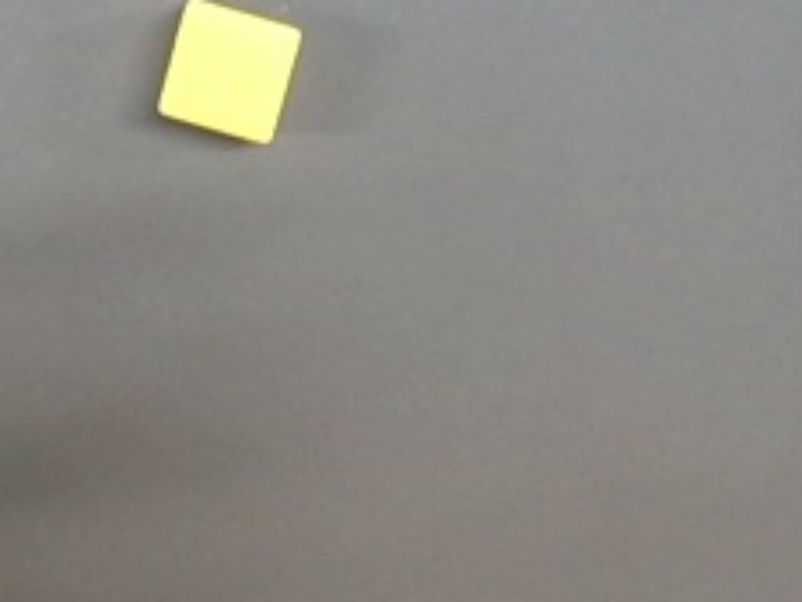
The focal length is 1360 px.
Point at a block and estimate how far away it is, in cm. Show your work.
Position in the image: (229, 68)
Opposite edges: (212, 131), (244, 17)
Span in the image = sqrt((244 - 212)^2 + (131 - 17)^2) = 118 px
Real span: about 5.1 cm
Distance from the camera = focal length * real span / span in the image = 1360 * 5.1 / 118 = 58.8 cm
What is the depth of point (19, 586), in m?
0.674
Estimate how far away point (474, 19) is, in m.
0.616
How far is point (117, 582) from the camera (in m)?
0.676
